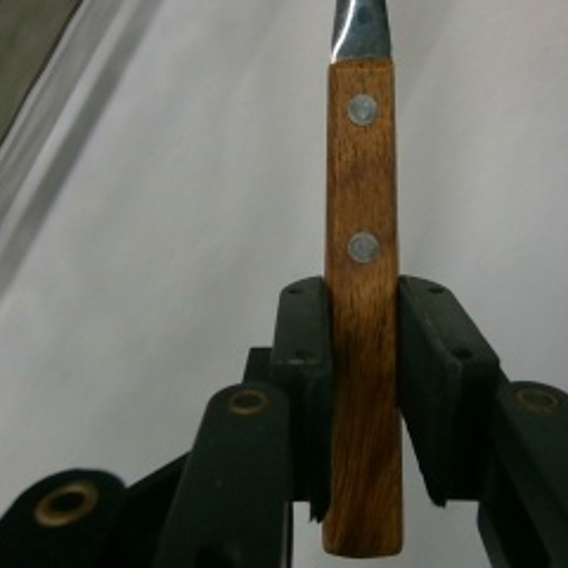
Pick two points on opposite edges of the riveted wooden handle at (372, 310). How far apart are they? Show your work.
Real size ≈ 1.1 cm
Opposite edges: (332, 310), (396, 310)
Size in pixels = 396 − 332 = 64 px
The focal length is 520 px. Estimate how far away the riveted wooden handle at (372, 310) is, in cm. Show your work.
Depth = focal length × real size / size in pixels = 520 × 1.1 / 64 = 8.9 cm
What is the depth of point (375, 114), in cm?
8.7
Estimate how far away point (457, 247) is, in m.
0.16
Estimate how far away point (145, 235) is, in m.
0.16
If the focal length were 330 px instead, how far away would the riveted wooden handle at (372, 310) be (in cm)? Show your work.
Depth = focal length × real size / size in pixels = 330 × 1.1 / 64 = 5.7 cm
